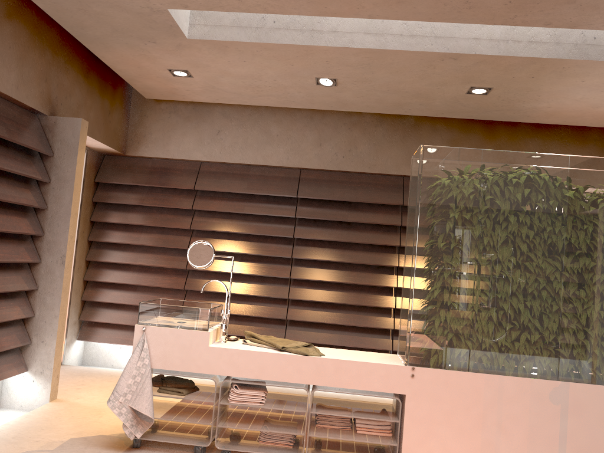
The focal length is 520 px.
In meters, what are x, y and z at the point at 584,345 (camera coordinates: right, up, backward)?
(1.48, -0.63, -2.74)

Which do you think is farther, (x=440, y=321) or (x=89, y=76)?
(x=89, y=76)

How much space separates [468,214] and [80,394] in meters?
3.03

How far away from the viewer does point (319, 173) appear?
5026mm

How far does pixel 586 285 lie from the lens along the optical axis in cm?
276

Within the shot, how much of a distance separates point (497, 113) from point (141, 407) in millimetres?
3559

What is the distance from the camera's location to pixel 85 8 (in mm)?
3107

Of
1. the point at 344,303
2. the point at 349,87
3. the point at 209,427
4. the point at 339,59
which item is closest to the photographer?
the point at 209,427

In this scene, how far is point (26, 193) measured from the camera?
3519 mm

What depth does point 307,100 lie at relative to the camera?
4516mm

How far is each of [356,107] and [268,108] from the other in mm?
926

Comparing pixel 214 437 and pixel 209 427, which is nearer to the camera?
pixel 214 437

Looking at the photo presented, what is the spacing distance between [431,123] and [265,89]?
1.64 meters

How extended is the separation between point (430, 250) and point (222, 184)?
264 cm

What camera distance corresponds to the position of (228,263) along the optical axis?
16.1 feet

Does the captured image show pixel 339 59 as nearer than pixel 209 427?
No

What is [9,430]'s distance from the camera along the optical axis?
3.03 meters

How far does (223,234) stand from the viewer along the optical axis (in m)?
4.99

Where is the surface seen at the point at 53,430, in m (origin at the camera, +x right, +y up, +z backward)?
(-1.46, -1.20, -3.09)

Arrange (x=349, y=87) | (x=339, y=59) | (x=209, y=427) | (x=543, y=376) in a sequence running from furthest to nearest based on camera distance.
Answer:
1. (x=349, y=87)
2. (x=339, y=59)
3. (x=209, y=427)
4. (x=543, y=376)

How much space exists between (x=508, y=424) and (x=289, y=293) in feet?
8.35

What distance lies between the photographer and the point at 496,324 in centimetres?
278

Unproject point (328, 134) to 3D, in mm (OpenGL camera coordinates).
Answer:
(250, 873, -4980)
